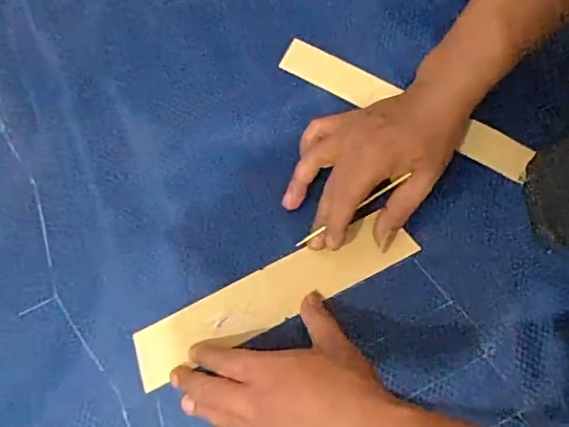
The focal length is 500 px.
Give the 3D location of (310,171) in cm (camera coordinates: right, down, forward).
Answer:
(2.1, -3.4, 40.2)

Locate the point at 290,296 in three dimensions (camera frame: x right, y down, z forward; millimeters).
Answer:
(5, 68, 406)

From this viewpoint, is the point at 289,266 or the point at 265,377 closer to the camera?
the point at 265,377

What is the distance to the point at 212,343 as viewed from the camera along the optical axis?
15.62 inches

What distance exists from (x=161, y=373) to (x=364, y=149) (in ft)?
0.781

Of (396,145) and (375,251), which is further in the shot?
(375,251)

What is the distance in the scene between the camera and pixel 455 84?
1.250 feet

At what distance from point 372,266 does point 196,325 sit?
0.497 feet

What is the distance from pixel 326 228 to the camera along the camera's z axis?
0.396 m

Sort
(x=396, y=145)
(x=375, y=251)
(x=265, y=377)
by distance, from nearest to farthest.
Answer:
(x=265, y=377)
(x=396, y=145)
(x=375, y=251)

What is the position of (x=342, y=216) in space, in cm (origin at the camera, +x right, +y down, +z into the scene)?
(4.5, 0.2, 38.2)

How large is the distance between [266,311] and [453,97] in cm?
22.3

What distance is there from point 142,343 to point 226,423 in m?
0.096

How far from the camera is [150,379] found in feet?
1.294

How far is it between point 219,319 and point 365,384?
147mm

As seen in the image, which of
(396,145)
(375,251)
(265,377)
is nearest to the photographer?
(265,377)

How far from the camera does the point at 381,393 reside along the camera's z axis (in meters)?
0.290

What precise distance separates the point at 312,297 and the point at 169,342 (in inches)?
4.76

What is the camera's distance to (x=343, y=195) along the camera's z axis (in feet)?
1.259

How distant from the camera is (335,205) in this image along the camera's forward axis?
390 millimetres

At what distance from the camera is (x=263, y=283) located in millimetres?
409

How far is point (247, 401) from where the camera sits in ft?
1.100
